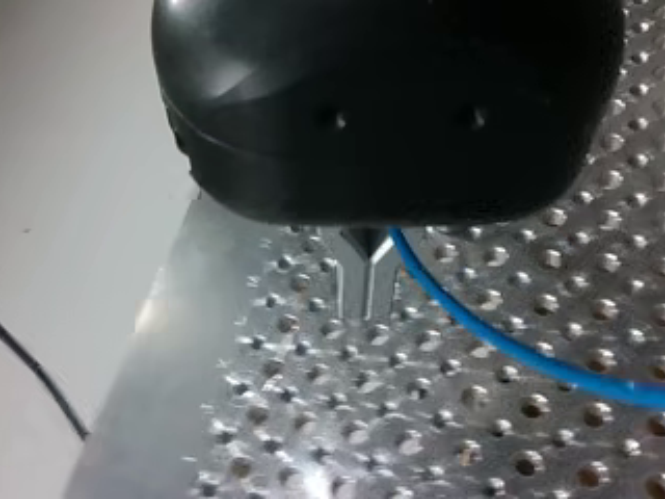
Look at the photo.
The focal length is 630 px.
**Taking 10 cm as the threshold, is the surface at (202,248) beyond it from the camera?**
Yes

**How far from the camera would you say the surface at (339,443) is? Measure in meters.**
0.232

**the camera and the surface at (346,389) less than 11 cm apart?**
No

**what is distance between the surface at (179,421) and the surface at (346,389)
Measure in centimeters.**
6.9

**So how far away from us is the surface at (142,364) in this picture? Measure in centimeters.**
27.2

